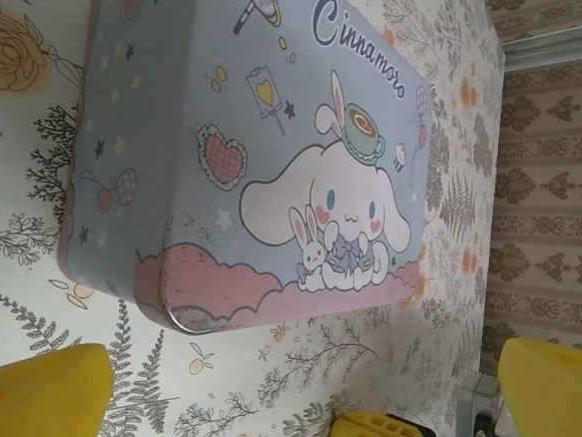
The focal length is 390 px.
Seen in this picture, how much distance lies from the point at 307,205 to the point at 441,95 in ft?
1.274

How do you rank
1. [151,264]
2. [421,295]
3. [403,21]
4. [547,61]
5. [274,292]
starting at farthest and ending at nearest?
[547,61] → [421,295] → [403,21] → [274,292] → [151,264]

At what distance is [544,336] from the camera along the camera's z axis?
633 mm

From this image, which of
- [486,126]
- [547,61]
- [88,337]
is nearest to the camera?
[88,337]

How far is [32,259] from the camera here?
143 mm

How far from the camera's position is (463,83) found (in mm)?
524

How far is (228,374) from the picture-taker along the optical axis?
0.717 ft

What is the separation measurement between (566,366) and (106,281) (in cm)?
12.0

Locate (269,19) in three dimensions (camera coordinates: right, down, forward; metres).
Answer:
(-0.007, -0.063, 0.124)

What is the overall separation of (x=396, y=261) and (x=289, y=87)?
113mm

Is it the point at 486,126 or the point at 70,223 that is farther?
the point at 486,126

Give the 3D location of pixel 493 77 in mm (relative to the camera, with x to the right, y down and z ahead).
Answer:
(343, -238, 649)

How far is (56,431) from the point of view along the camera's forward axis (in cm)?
7.6

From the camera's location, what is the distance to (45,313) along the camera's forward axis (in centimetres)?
14.6

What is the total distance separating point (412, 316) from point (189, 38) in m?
0.381

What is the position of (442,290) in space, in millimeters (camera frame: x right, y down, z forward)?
(190, 90, 487)

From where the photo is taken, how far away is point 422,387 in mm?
447

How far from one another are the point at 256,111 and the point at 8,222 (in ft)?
0.314

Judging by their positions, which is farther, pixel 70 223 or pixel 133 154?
pixel 70 223

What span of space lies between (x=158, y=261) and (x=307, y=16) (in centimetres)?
9.9

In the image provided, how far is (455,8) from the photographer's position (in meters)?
0.486

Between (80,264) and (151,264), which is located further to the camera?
(80,264)

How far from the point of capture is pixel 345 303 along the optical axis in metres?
0.168
